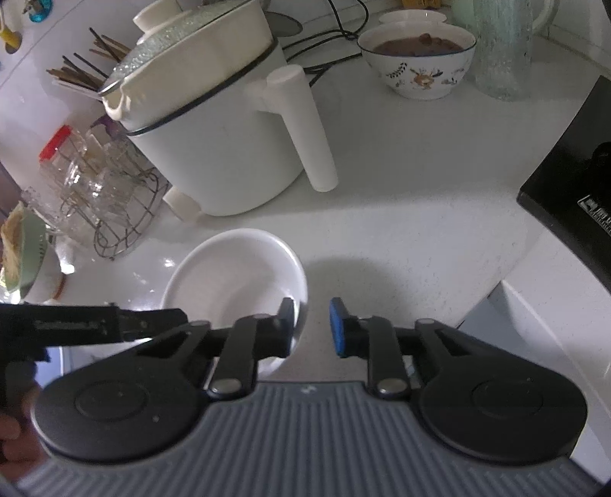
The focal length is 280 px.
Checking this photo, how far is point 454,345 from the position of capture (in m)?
0.07

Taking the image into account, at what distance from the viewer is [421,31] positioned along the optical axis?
1.018 feet

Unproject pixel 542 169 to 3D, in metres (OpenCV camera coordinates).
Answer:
(0.222, -0.062, 0.198)

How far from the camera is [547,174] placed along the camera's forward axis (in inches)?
7.63

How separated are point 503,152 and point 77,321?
0.37 meters

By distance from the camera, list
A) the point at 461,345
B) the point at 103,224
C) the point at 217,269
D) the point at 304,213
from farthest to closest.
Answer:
the point at 103,224 > the point at 304,213 > the point at 217,269 > the point at 461,345

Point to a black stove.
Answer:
(573,183)

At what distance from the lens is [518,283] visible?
169mm

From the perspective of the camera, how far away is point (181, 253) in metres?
0.29

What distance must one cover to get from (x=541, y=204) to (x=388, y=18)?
1.296 feet

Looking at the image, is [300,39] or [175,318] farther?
[300,39]

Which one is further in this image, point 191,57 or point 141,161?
point 141,161

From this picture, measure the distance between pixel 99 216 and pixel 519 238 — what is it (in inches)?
17.63

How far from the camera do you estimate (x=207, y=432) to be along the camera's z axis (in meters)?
0.04

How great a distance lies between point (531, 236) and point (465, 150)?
4.50 inches

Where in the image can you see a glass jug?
(504, 45)

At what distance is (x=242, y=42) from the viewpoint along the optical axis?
171 millimetres

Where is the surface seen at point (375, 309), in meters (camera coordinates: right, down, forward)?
(0.048, 0.054, 0.198)

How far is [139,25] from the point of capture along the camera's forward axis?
16.3 centimetres

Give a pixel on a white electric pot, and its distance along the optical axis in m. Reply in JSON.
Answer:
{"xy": [214, 126], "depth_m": 0.199}
